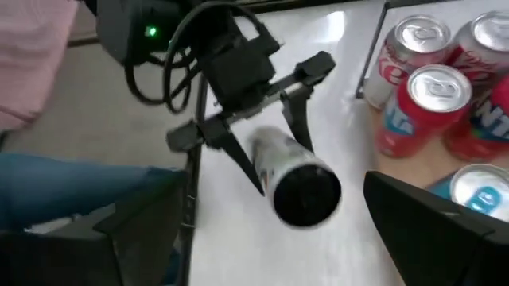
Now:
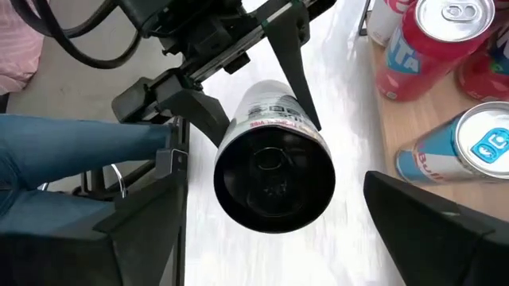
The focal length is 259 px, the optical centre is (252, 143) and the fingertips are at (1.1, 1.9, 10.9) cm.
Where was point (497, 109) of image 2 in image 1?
[483, 170]
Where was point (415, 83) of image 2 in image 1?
[409, 143]
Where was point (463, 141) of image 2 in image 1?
[458, 196]
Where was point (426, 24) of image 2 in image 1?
[417, 96]
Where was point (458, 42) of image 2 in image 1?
[444, 112]
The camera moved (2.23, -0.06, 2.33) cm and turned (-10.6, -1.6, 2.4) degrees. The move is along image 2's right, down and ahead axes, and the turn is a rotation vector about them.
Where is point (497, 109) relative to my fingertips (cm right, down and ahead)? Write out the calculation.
In image 1: (483, 170)
Lens distortion: small
Corrected for the turn = (483, 170) rotated by (10.6, 1.6, -2.4) degrees = (497, 112)
Shift in y = 112 - 109 = 3 px, too small to triangulate
Estimated depth ~ 17.1 cm
Right of the camera ~ 16.4 cm
Down from the camera ~ -2.3 cm
Offset = (right, down, depth) - fingertips = (16.4, -2.3, 17.1) - (1.1, 1.9, 10.9) = (15.3, -4.2, 6.2) cm
Would closing now pinch that exact spot? no
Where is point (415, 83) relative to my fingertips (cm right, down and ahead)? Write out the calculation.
In image 1: (409, 143)
Lens distortion: small
Corrected for the turn = (409, 143) rotated by (10.6, 1.6, -2.4) degrees = (421, 87)
Shift in x = 421 - 415 = 6 px, too small to triangulate
Estimated depth ~ 25.4 cm
Right of the camera ~ 16.2 cm
Down from the camera ~ -6.0 cm
Offset = (right, down, depth) - fingertips = (16.2, -6.0, 25.4) - (1.1, 1.9, 10.9) = (15.1, -7.9, 14.5) cm
Would closing now pinch that exact spot? no
